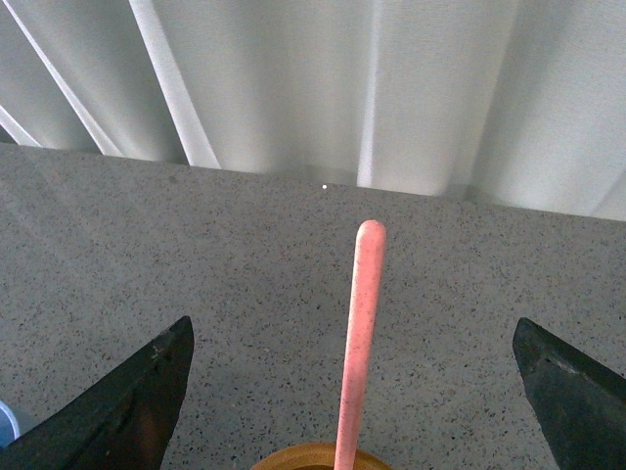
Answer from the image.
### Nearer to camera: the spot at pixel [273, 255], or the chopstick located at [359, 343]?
The chopstick located at [359, 343], I think.

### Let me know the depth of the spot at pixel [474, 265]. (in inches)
Its depth is about 13.1 in.

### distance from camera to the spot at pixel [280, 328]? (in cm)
Around 31.1 cm.

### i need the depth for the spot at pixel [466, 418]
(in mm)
The depth is 259 mm.

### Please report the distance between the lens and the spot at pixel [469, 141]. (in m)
0.353 m, roughly.

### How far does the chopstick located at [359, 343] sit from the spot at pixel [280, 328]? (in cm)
That's roughly 20.9 cm.

